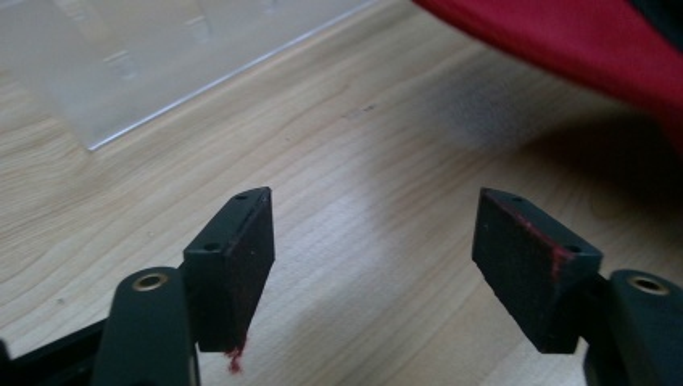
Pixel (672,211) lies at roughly 22 cm from the camera.
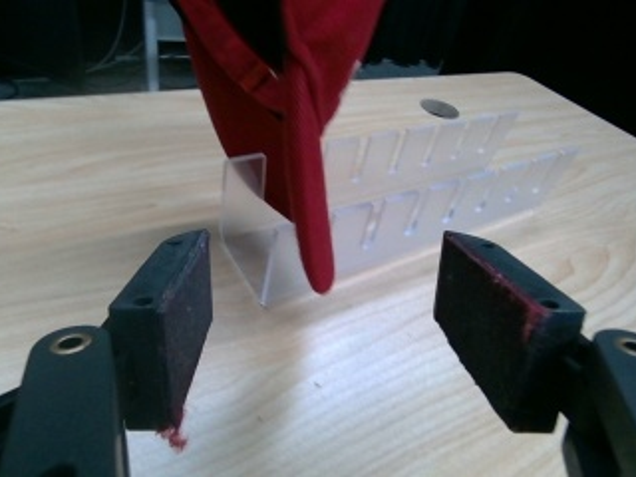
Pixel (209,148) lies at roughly 44 cm from the camera.
